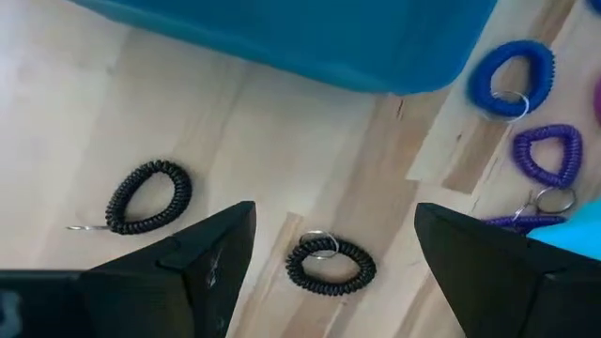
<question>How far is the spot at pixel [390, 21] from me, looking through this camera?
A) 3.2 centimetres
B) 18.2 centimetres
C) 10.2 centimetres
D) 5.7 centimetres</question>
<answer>B)</answer>
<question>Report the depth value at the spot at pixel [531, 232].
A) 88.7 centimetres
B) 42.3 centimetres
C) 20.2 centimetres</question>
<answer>C)</answer>
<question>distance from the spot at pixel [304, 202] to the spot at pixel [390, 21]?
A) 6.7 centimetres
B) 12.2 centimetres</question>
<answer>B)</answer>
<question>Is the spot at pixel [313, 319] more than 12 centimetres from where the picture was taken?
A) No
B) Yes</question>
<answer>B)</answer>
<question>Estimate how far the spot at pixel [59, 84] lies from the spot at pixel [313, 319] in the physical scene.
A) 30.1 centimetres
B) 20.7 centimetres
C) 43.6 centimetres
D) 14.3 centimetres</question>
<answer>B)</answer>
